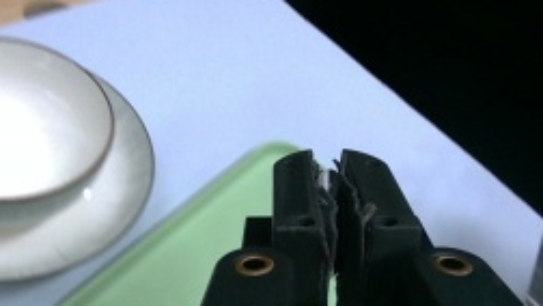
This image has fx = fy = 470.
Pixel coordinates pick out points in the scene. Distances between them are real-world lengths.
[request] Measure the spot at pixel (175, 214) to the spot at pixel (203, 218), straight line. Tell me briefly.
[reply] Around 0.9 inches.
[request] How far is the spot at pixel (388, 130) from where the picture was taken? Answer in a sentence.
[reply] That's 20.3 inches.
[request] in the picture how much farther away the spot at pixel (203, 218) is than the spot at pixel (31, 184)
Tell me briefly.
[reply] 3.1 inches, approximately.
